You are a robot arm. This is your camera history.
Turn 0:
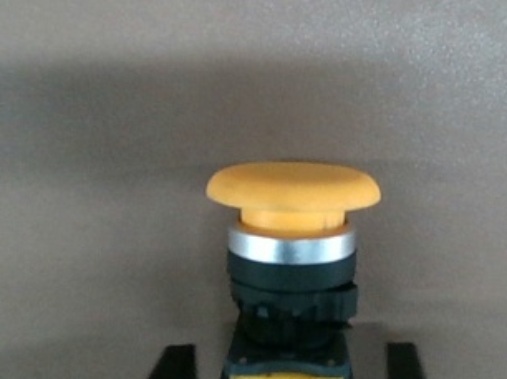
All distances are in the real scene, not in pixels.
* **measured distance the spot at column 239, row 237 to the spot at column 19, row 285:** 6.5 cm
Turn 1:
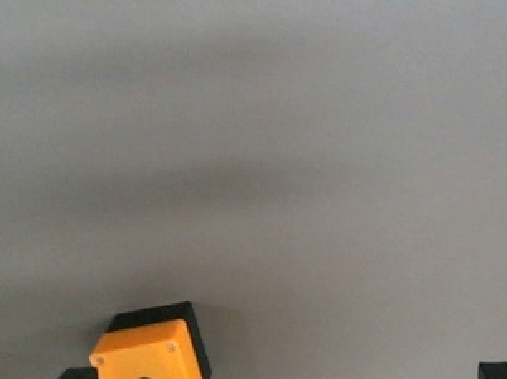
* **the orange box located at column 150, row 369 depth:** 53.6 cm
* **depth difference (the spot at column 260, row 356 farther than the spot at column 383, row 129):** 8.0 cm
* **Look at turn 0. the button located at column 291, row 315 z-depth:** 14.5 cm
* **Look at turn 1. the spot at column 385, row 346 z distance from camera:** 57.7 cm
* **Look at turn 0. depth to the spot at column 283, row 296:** 14.4 cm
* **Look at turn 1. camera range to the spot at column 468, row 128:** 50.5 cm
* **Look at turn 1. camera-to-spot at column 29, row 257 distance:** 58.4 cm
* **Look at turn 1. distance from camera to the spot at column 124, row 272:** 57.9 cm
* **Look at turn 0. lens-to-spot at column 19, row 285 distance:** 17.5 cm
